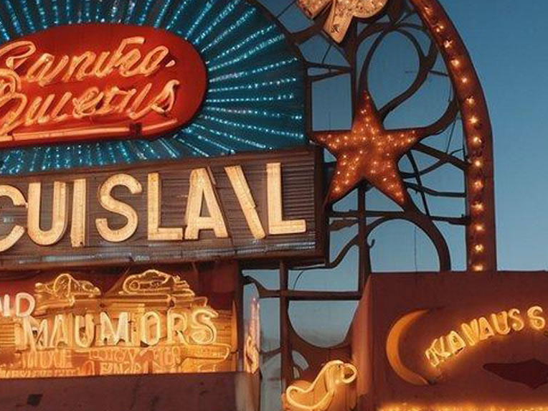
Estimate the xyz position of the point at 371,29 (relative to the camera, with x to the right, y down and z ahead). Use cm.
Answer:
(168, -310, 2096)

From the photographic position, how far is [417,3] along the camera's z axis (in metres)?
20.8

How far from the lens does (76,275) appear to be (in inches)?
800

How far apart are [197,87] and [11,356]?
5.86 m

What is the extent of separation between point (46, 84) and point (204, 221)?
14.1ft

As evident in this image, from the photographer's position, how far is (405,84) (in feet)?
67.3

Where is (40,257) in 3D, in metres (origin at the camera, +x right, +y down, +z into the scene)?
(-4.11, 0.92, 20.27)

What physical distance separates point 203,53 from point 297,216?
12.4 feet

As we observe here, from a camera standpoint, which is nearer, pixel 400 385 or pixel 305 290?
pixel 400 385

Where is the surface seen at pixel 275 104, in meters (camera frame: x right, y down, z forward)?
(0.01, -1.77, 20.66)

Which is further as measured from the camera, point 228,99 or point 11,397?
point 228,99

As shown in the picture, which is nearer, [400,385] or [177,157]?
[400,385]

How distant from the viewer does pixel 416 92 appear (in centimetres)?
2046

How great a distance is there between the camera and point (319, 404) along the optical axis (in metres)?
18.4

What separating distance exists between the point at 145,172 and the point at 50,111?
7.70 feet

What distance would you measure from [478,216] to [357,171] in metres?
2.08

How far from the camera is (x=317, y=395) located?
18.5 metres

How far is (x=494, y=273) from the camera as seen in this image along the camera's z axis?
16.1 m

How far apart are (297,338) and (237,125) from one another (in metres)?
3.96

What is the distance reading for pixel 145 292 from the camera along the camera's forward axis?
19053mm

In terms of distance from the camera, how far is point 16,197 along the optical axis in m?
20.7
